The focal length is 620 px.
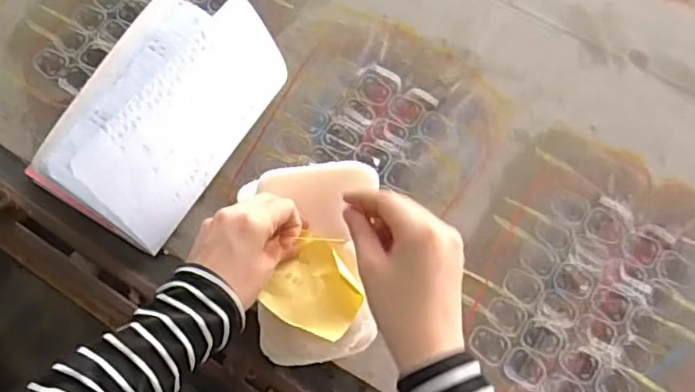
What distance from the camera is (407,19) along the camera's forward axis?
31.13 inches

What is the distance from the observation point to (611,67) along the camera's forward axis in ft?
2.646

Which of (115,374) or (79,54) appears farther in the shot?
(79,54)

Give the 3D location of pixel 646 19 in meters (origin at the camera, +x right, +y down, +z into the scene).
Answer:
(0.351, -0.212, 0.831)

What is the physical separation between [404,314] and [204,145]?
31.9 cm

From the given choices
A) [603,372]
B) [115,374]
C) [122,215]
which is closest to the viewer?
[115,374]

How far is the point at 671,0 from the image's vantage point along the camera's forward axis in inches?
33.34

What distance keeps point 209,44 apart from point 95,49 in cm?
20.2

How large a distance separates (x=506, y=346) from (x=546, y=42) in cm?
37.1

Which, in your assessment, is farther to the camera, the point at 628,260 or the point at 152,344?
the point at 628,260

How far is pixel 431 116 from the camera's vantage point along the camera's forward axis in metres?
0.753

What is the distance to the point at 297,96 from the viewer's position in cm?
73.7

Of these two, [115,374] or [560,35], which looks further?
[560,35]

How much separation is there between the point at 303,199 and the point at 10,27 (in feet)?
1.535

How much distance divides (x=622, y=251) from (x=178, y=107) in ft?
1.658

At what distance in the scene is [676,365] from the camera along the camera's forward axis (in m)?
0.706

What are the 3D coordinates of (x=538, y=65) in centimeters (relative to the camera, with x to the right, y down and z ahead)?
(21.9, -15.3, 79.2)

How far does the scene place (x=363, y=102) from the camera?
2.455 feet

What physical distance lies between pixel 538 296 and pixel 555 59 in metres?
0.290

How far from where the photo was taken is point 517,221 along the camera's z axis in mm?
730

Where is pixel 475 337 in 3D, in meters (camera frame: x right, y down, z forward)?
(0.131, 0.152, 0.681)

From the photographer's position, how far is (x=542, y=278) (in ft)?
2.329

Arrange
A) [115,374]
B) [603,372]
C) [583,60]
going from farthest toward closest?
[583,60] > [603,372] > [115,374]
